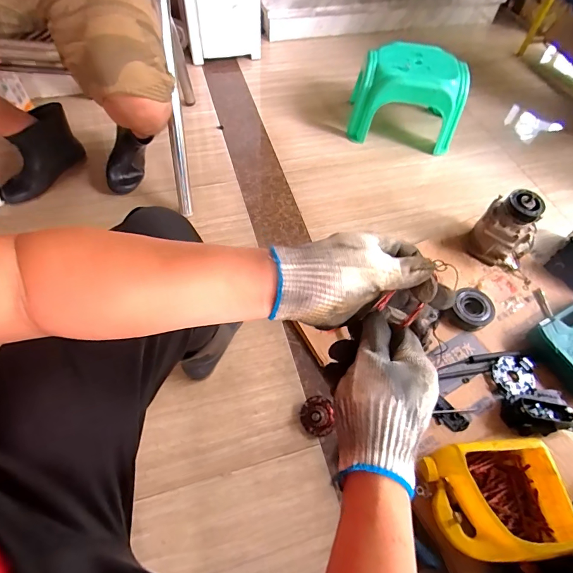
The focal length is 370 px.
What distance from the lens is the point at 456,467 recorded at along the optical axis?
25.40 inches

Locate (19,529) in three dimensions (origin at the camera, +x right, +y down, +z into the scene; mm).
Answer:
(-239, 217, 327)

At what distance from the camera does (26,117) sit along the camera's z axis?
93.4cm

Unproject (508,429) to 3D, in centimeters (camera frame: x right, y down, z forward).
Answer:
(46.7, 30.0, 76.7)

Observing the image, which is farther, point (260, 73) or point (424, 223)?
point (260, 73)

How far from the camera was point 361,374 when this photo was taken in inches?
10.95

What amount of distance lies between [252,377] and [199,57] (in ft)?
4.532

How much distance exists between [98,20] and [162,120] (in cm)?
17.7

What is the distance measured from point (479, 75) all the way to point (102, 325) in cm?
193.3

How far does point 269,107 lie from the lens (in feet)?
4.680

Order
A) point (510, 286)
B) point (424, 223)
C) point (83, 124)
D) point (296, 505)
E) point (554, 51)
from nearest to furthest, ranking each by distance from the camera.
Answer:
point (296, 505) → point (510, 286) → point (424, 223) → point (83, 124) → point (554, 51)

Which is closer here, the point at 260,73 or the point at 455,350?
the point at 455,350

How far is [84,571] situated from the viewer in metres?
0.326

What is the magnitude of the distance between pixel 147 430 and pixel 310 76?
1.552 m

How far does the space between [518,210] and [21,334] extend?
1.039m

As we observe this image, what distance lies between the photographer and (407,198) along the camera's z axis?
1200 mm

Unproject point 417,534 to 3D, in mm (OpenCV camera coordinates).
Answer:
(248, 468, 691)

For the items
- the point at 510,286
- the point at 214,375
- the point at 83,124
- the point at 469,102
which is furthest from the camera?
the point at 469,102

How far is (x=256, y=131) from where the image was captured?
1.323 m

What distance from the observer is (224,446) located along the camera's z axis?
729 mm

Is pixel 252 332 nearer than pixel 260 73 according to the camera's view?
Yes

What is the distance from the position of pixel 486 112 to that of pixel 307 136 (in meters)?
0.772

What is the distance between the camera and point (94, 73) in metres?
0.622
